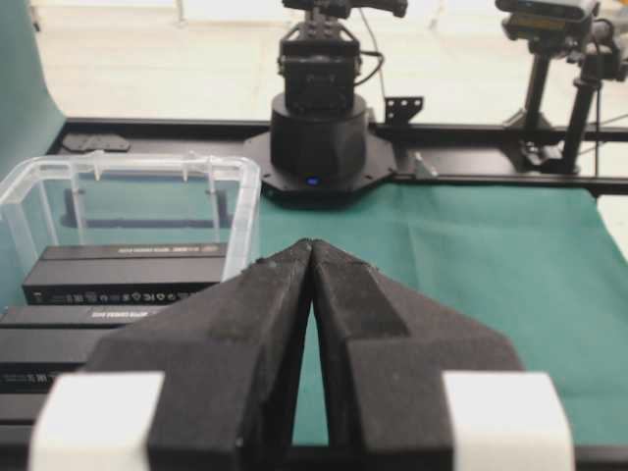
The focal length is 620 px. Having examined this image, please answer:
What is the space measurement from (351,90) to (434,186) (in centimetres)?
16.3

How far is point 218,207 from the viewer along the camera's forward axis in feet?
1.767

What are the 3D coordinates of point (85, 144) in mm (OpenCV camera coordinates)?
(-322, -126, 921)

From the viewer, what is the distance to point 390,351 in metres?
0.087

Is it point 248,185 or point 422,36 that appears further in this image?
point 422,36

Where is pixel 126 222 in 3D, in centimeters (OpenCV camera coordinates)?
(-15.7, -0.7, 55.2)

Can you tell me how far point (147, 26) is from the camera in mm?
3343

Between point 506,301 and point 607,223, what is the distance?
24.5 centimetres

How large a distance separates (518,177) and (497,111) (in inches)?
65.11

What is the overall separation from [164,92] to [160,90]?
0.93 inches

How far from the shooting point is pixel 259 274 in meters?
0.130

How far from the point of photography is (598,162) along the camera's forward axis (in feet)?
2.860

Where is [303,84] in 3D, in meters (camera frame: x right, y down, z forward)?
(0.000, -0.178, 0.766)

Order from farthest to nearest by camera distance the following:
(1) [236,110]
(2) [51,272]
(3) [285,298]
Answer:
1. (1) [236,110]
2. (2) [51,272]
3. (3) [285,298]

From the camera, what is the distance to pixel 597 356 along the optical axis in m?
0.538

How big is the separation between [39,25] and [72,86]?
1043 millimetres

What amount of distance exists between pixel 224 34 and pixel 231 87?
2.487 feet

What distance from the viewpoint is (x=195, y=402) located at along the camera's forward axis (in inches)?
2.92

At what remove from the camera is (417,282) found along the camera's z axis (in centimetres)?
63.6

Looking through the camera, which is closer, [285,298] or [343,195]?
[285,298]

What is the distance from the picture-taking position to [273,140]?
81.1 cm

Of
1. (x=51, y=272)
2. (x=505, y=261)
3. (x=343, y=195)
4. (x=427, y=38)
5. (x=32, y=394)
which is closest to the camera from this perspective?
(x=32, y=394)

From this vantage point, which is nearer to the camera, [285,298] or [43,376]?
[285,298]
